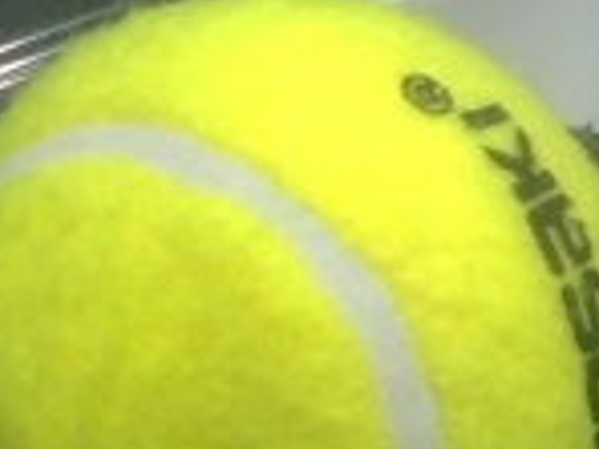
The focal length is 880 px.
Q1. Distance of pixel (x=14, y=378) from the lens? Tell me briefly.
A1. Roughly 0.068 m from the viewpoint.

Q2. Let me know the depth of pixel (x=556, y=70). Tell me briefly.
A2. Somewhere near 0.179 m.

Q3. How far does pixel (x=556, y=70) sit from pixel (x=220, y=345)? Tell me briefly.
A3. Around 0.135 m.

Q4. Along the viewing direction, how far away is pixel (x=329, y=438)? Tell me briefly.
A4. It's about 0.063 m away.

